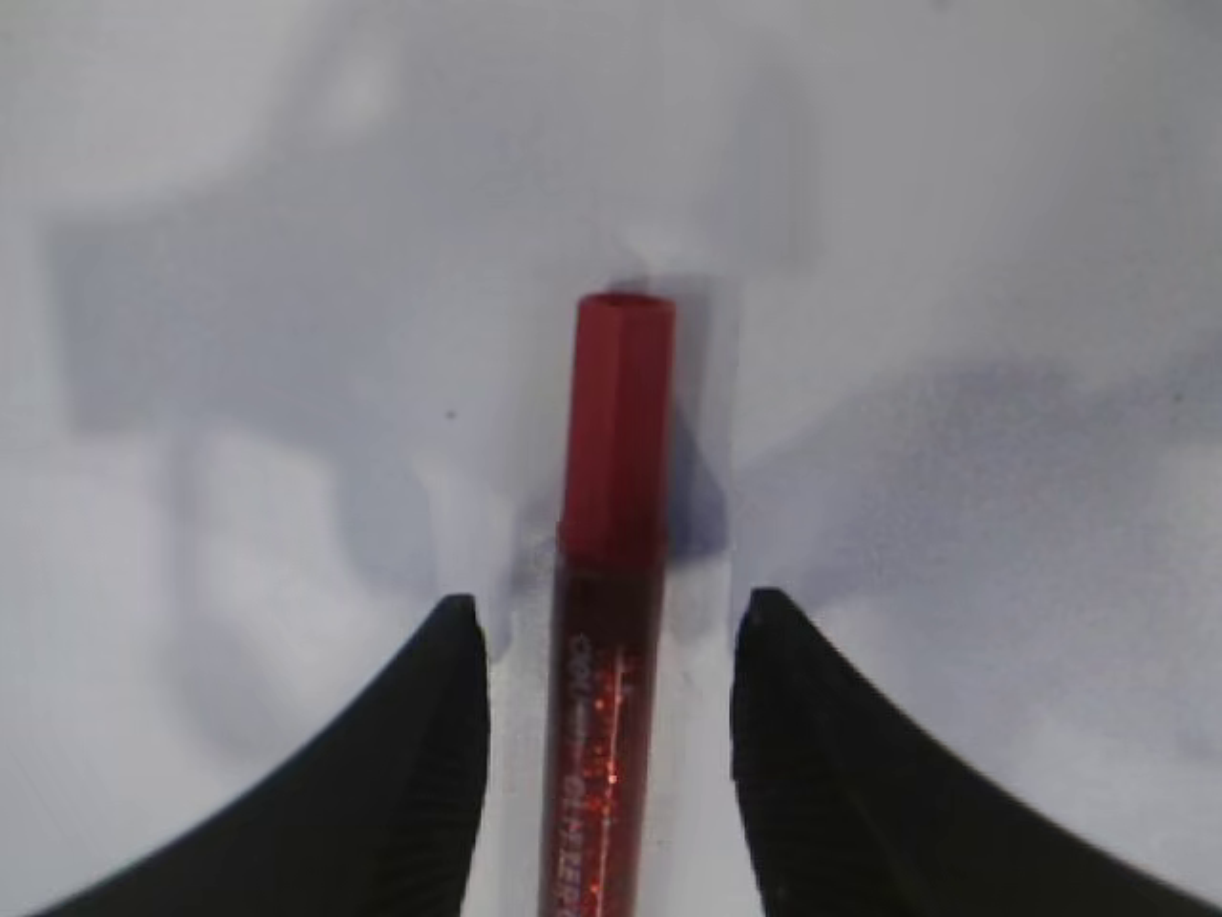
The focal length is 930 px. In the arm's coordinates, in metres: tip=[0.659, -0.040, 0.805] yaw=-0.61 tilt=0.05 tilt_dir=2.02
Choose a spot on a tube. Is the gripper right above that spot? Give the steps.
Tube: at (611, 633)
Spot straight below the gripper: (606, 618)
Offset right in the image ~ 0.000 m
Offset up in the image ~ 0.003 m
Image right, in the arm's axes = (cos(yaw), sin(yaw)) = (cos(-0.61), sin(-0.61)) = (0.820, -0.573)
Image up, in the arm's axes = (-sin(yaw), cos(yaw)) = (0.573, 0.820)
Move = offset right * image right + offset up * image up = 0.000 * (0.820, -0.573) + 0.003 * (0.573, 0.820) = (0.002, 0.002) m
Goal = tip + move = (0.659, -0.040) + (0.002, 0.002) = (0.661, -0.038) m
Distance to move = sqrt(0.002**2 + 0.002**2) = 0.003 m
Lined up (within 0.02 m)? 0.003 < 0.02, so yes
